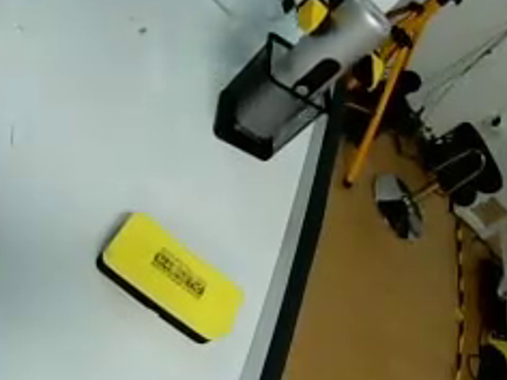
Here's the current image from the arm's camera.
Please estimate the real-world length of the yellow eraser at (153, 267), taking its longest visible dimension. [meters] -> 0.112 m
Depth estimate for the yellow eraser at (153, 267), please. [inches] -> 12.8 in
